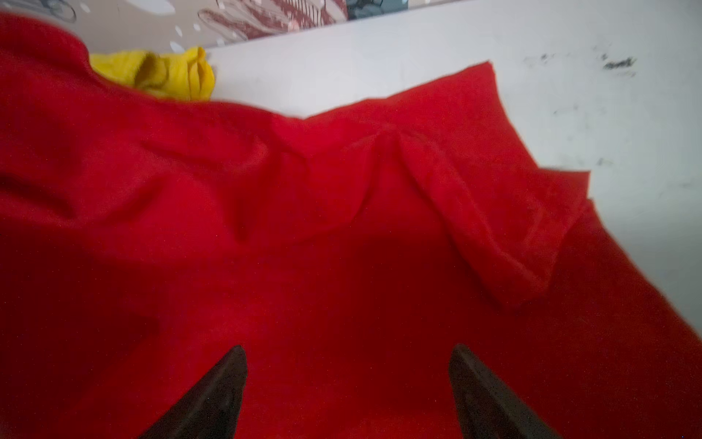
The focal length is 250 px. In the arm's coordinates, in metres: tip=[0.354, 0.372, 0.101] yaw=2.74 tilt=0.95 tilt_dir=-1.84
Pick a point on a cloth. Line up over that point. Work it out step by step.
Cloth: at (371, 233)
Spot straight below the gripper: (365, 353)
Error right in the image ≈ 0.007 m
Error up in the image ≈ 0.075 m
Image right, in the arm's axes = (cos(yaw), sin(yaw)) = (cos(2.74), sin(2.74)) = (-0.920, 0.391)
Image up, in the arm's axes = (-sin(yaw), cos(yaw)) = (-0.391, -0.920)
Move = error right * image right + error up * image up = 0.007 * (-0.920, 0.391) + 0.075 * (-0.391, -0.920) = (-0.036, -0.066) m
Goal = tip + move = (0.354, 0.372) + (-0.036, -0.066) = (0.318, 0.306) m
Length of the move = sqrt((-0.036)^2 + (-0.066)^2) = 0.075 m
Lined up already (within 0.02 m)? 0.075 >= 0.02, so no
